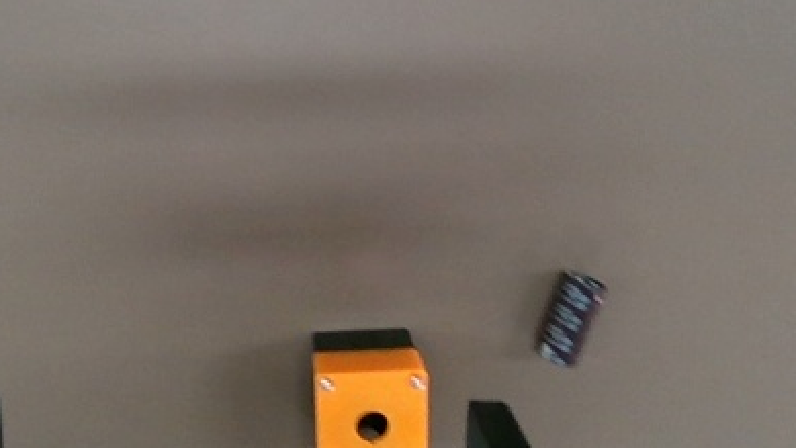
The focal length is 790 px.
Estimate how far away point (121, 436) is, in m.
0.583
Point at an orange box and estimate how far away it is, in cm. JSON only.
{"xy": [371, 412], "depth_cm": 53.4}
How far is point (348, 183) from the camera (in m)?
0.548
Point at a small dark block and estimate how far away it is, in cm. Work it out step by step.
Location: (569, 318)
Endpoints: (551, 360), (585, 274)
Apparent size = √((585 − 551)² + (360 − 274)²) = 92 px
Physical size ≈ 6.5 cm
Distance from the camera = focal length × physical size / apparent size = 790 × 6.5 / 92 = 55.8 cm
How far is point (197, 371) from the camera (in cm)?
57.4
